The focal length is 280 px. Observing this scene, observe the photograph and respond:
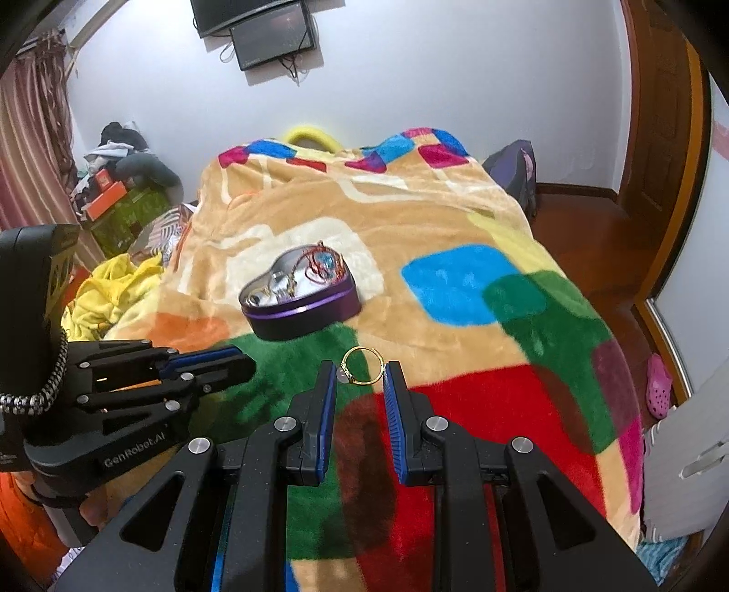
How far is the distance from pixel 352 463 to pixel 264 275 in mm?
185

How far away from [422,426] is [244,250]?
33.9 centimetres

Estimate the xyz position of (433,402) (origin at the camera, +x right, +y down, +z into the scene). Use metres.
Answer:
(0.046, 0.060, 0.154)

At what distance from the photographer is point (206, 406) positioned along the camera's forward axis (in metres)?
0.187

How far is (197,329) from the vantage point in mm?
258

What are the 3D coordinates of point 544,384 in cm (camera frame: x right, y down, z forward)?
(12.0, 5.3, 14.3)

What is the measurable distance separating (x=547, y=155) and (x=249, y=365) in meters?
1.878

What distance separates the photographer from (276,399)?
18.3 centimetres

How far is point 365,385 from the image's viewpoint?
176mm

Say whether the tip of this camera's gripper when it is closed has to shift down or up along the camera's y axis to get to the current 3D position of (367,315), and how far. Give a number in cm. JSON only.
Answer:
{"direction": "up", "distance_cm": 2.5}

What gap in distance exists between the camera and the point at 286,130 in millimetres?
1297

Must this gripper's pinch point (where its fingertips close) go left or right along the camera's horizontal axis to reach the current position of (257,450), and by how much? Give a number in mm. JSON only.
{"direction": "left", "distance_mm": 28}

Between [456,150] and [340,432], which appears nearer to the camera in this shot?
[340,432]

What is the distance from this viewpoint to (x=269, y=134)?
131.2 cm

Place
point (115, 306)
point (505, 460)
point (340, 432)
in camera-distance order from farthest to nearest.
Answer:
point (115, 306), point (340, 432), point (505, 460)

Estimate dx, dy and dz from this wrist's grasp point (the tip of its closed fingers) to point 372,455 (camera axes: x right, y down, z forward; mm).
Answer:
(9, 51, 14)

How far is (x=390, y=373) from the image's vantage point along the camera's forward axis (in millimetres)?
109

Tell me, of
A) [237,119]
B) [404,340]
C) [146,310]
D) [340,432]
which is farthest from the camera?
[237,119]

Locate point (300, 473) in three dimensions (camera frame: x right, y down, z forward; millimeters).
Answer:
(-15, 47, 65)

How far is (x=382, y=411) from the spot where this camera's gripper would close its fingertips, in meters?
0.047

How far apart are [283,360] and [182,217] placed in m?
1.071

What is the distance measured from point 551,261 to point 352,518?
307mm

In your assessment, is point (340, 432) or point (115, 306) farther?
point (115, 306)

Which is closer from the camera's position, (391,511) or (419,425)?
(419,425)

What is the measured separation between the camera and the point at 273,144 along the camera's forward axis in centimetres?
72.0

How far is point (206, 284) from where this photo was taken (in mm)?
321

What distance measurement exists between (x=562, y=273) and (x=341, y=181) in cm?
33.8
